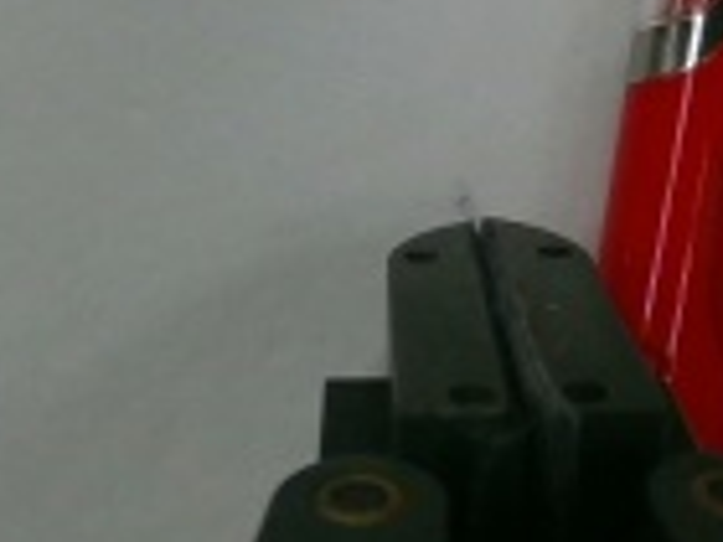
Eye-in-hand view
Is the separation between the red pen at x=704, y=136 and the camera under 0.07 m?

no

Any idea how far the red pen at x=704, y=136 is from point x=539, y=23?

0.023 m

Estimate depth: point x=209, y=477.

0.113 m

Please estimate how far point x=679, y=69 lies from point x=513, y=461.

0.053 m

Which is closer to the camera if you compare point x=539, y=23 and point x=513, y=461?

point x=513, y=461

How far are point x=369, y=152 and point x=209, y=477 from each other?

0.037 m

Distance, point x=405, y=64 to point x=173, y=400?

0.042 m

